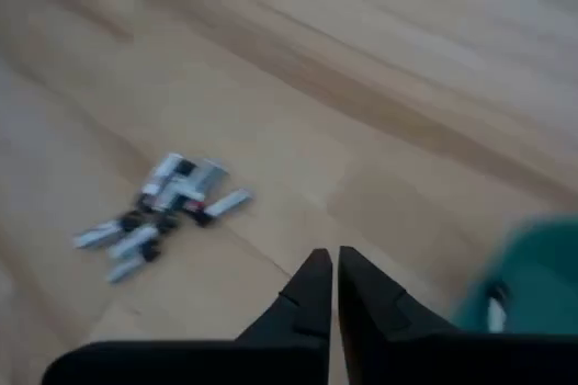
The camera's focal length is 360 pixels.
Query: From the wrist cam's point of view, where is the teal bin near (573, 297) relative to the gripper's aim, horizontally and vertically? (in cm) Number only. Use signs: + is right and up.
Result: (13.6, -5.9)
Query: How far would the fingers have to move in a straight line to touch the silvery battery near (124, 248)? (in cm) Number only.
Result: 20.0
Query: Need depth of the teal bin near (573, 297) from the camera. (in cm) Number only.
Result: 18.7
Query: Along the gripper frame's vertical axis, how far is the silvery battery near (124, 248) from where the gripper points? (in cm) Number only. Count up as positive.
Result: -6.8
